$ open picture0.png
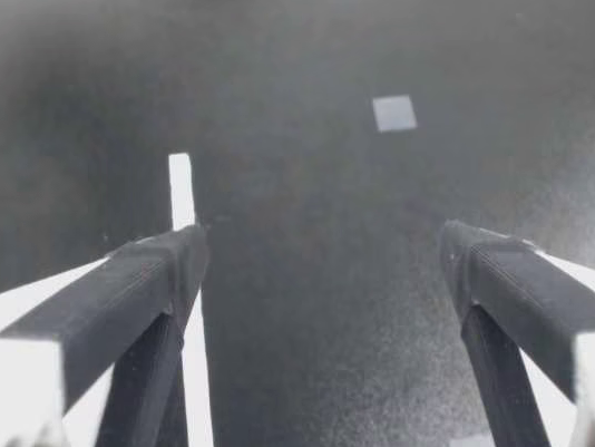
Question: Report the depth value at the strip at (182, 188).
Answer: 298 millimetres.

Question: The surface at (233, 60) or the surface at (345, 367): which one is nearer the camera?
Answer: The surface at (345, 367).

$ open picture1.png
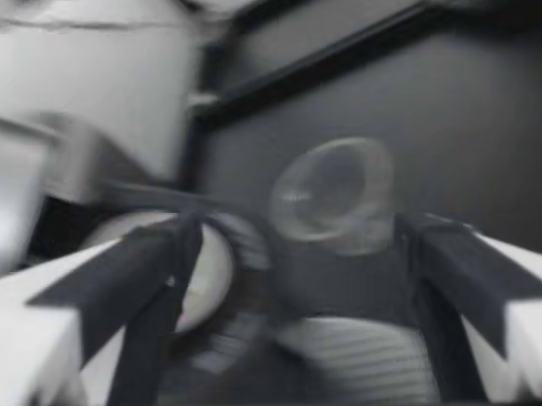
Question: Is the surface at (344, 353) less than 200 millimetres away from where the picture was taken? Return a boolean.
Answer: False

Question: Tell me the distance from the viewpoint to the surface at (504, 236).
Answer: 407 millimetres.

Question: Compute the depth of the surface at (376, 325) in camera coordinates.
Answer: 431 millimetres.

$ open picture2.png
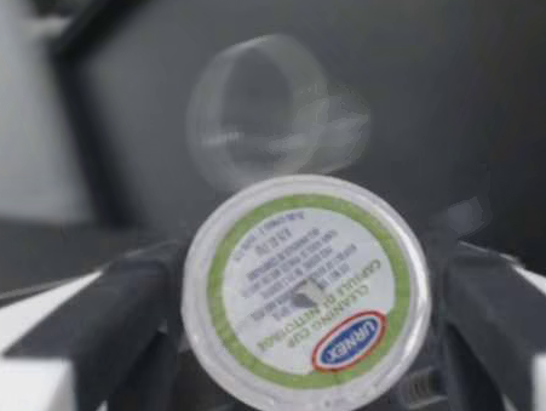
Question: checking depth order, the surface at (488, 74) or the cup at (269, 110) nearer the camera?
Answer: The surface at (488, 74).

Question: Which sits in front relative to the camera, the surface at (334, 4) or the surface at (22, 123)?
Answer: The surface at (334, 4).

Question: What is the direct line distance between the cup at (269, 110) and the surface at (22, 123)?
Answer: 284 millimetres.

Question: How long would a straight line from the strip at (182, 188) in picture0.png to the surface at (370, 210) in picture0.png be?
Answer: 79 millimetres.

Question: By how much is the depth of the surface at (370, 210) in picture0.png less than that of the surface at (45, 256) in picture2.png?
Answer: 54 millimetres.

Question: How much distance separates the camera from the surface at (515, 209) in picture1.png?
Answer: 410 millimetres.

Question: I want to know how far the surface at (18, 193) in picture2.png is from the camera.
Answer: 687 millimetres.

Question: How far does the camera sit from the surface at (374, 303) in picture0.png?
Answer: 285 millimetres.

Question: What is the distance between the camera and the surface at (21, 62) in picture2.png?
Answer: 694 millimetres.

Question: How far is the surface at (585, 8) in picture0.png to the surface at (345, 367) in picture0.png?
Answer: 209 millimetres.

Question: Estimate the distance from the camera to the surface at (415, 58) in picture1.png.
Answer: 525 millimetres.

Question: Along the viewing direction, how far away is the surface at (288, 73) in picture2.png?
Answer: 495 millimetres.

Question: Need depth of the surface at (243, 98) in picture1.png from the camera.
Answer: 649 millimetres.

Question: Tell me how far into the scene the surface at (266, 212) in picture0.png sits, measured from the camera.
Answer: 296 millimetres.

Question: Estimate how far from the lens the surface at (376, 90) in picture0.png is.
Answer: 316 millimetres.

